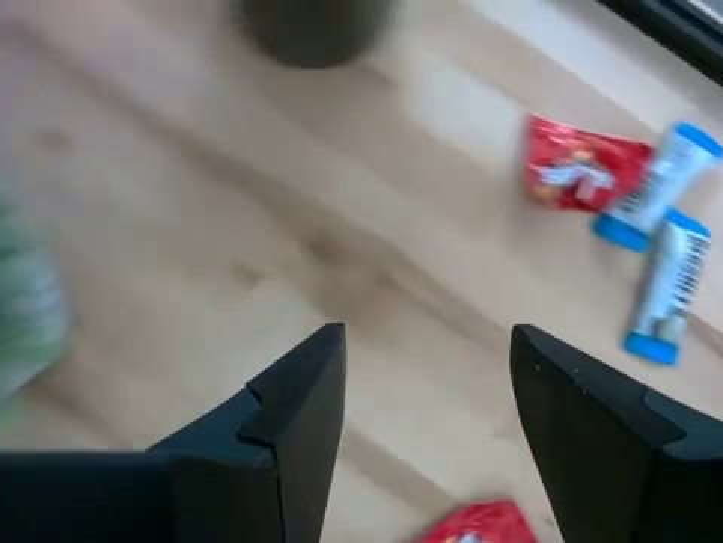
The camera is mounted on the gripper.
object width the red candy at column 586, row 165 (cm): 6.9
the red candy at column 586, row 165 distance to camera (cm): 29.4
